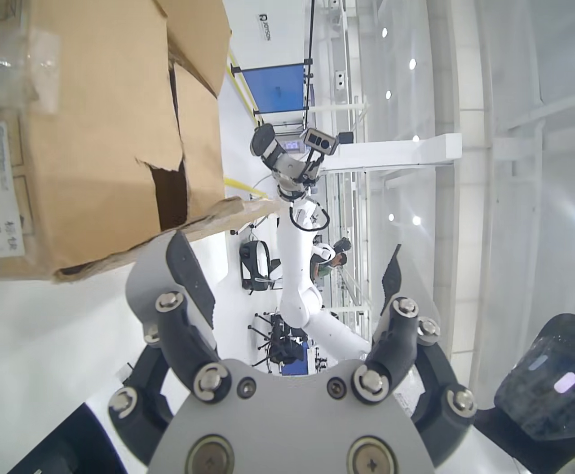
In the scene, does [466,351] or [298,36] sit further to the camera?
[466,351]

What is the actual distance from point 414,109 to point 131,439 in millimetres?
6235

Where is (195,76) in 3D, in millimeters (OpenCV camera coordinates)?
(-139, -228, 294)

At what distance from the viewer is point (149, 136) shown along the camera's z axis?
0.178 meters

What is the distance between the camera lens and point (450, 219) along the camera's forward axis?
14.720 ft

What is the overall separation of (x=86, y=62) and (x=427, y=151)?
5.551 m

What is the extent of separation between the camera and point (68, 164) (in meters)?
0.117

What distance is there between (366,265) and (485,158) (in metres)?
3.714

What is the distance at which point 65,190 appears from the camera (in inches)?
4.57

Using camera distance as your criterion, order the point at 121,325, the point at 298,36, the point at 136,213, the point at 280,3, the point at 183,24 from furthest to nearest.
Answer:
the point at 298,36, the point at 280,3, the point at 121,325, the point at 183,24, the point at 136,213

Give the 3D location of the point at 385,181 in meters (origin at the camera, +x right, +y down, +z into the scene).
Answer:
(2.610, -1.554, 5.993)

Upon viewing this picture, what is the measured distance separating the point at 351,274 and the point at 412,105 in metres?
4.630

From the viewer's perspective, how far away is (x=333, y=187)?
6.501 meters

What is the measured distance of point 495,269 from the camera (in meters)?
3.726

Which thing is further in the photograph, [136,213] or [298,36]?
[298,36]

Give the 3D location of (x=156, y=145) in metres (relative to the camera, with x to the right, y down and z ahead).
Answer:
(-0.122, -0.082, 0.188)

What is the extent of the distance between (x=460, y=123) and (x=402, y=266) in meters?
5.434

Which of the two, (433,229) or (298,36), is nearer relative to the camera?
(298,36)

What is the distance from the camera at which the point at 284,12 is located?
2.072 m

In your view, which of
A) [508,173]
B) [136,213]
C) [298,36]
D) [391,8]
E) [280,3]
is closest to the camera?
[136,213]

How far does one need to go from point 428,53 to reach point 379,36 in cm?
153.1

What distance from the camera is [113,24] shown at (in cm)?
13.9

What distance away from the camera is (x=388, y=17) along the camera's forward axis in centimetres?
459.9
